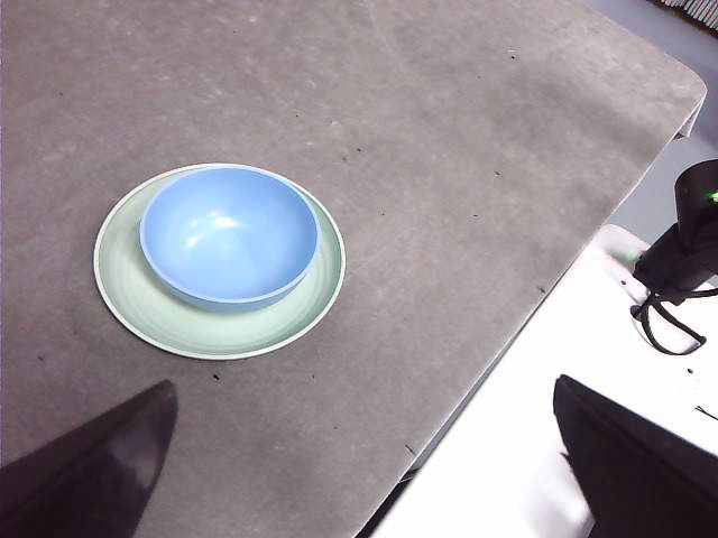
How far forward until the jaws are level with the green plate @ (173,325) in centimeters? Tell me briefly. 25.5 cm ahead.
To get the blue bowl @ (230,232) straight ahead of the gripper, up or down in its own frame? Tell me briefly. Move the gripper down.
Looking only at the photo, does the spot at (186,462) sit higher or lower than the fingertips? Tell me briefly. In the photo, the spot at (186,462) appears lower than the fingertips.
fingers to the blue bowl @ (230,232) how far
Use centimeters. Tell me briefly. About 36.4 cm straight-line.
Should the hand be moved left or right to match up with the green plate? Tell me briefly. The answer is left.
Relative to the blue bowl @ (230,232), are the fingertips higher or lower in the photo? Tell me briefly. The fingertips are lower in the photo.
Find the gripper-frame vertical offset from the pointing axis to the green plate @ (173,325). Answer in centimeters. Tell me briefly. It's 11.1 cm down.
